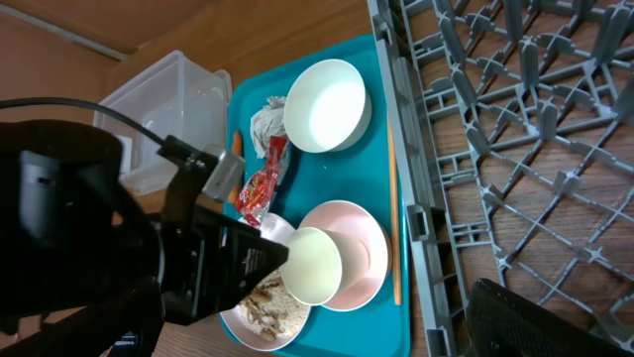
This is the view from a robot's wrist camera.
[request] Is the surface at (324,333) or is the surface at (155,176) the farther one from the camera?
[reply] the surface at (155,176)
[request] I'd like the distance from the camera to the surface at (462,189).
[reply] 32.6 centimetres
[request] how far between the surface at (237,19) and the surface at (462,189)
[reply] 51.4 centimetres
